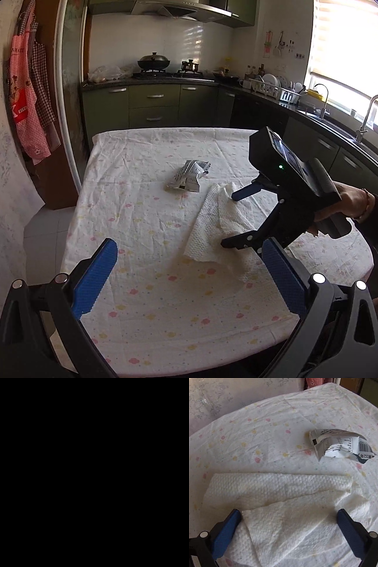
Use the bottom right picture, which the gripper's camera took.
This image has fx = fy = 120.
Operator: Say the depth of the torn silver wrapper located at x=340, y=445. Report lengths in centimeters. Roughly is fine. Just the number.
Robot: 12
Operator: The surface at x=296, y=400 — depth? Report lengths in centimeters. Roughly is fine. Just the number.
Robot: 23
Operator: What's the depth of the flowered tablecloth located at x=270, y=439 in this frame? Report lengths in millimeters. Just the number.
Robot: 167
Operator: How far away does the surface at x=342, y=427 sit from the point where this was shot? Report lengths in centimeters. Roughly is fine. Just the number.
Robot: 18
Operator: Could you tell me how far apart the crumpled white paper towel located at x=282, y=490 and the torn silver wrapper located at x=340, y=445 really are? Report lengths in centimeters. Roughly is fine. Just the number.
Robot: 8
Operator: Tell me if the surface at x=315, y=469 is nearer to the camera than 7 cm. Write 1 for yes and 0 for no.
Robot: 0
